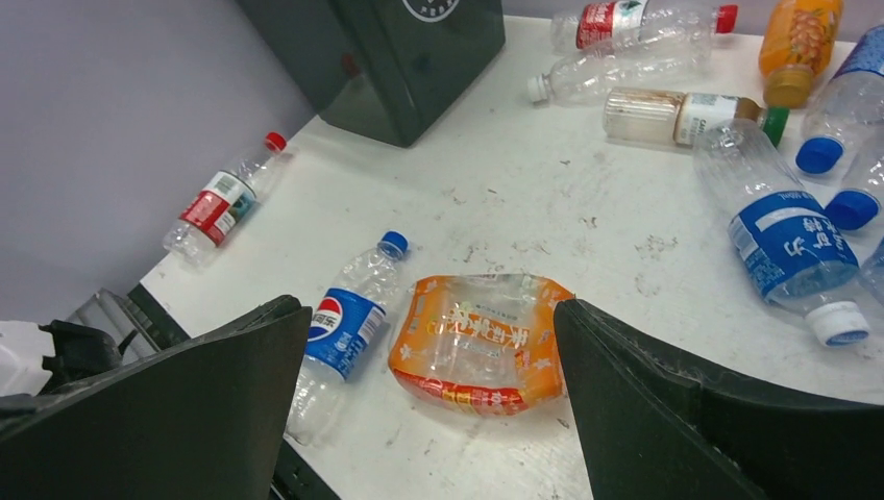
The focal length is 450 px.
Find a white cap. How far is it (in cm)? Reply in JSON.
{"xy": [836, 320], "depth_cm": 30.7}
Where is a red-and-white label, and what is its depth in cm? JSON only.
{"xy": [593, 28], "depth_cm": 59.9}
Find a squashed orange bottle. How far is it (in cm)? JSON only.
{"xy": [802, 25], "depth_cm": 45.6}
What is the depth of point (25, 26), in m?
0.493
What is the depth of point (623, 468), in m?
0.096
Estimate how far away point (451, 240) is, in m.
0.513
